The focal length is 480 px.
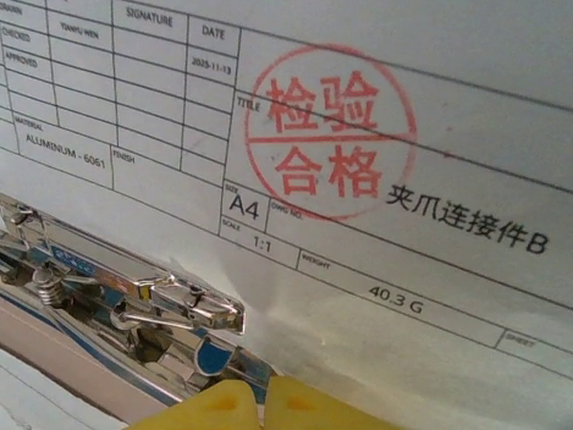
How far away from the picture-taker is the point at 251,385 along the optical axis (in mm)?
85

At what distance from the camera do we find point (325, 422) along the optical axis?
0.072m

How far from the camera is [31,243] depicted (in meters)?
0.100

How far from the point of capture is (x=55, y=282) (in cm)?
9.9

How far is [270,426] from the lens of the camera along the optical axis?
0.070 metres

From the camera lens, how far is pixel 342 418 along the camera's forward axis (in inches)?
2.90

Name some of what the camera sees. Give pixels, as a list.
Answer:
- pages (17, 177)
- round red stamp (328, 136)

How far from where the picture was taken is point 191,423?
0.232ft

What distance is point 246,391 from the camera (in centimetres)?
8.2
